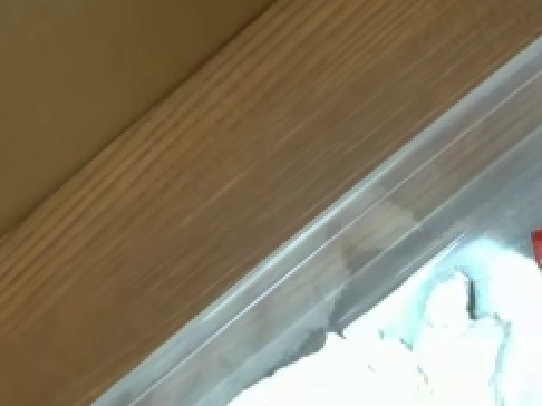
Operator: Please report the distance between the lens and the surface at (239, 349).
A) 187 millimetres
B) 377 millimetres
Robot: B
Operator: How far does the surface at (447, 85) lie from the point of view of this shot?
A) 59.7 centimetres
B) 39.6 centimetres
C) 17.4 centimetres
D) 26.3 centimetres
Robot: B
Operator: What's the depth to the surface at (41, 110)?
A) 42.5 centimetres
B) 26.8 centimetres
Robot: A
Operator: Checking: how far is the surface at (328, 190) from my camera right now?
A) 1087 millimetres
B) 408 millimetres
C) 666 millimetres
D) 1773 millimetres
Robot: B
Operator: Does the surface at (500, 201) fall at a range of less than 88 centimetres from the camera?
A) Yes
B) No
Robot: A
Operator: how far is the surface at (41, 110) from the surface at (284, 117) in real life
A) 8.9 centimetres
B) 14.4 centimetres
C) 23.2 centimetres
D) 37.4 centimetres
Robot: B
